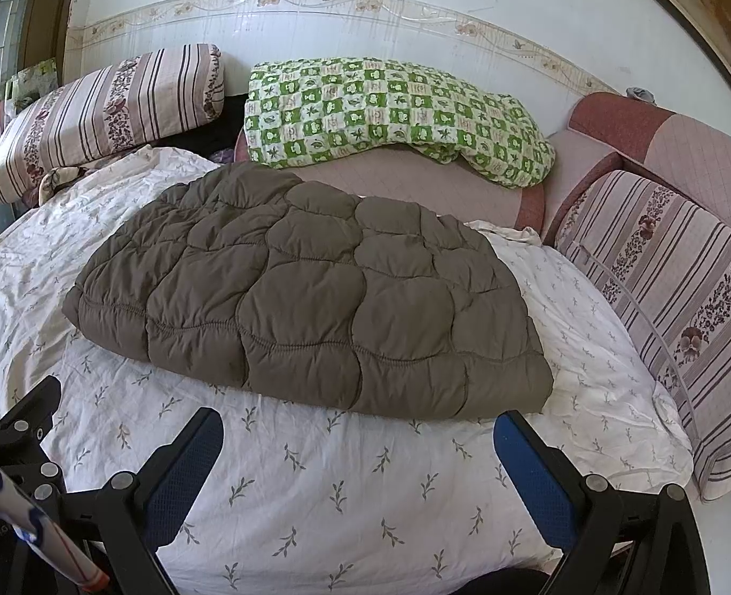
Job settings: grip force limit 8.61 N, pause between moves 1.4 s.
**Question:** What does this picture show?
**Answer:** Two black gripper arms reach toward a folded brown quilt on a bed with a white leaf-patterned sheet, with striped and green checked bedding around it.

**Question:** the depth at point (512,528), in mm? No need to be exact. Answer in JSON.
**Answer:** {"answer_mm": 215}

**Question:** Could you estimate how far point (347,132) is from the camera, in mm? No need to be exact. Answer in JSON.
**Answer:** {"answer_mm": 626}

**Question:** What is the depth value of the green checked blanket at (391,108), in mm? No need to be exact. Answer in JSON.
**Answer:** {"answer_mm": 601}

**Question:** Depth to point (327,438), please. (Unit: mm) No need to be exact. Answer in JSON.
**Answer:** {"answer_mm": 268}

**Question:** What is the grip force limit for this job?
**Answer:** The grip force limit is 8.61 N.

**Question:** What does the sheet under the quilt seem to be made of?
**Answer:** It seems to be made of a thin woven fabric, such as cotton.

